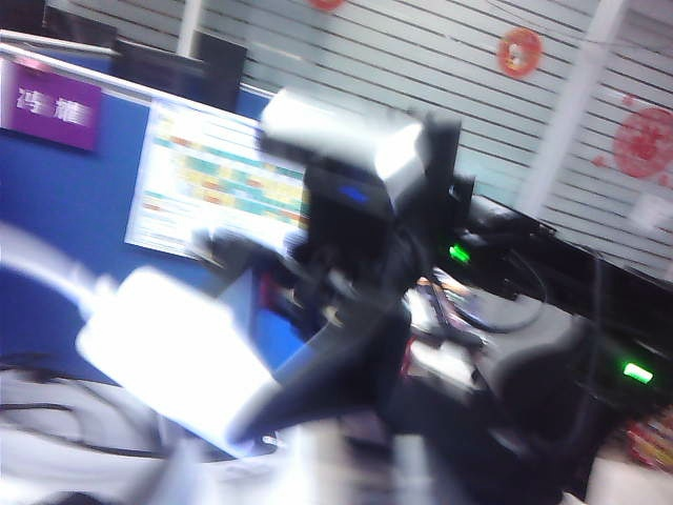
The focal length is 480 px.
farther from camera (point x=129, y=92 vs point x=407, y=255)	Point x=129, y=92
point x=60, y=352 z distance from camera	67 cm
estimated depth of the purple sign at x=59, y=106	57 cm
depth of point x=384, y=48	149 cm
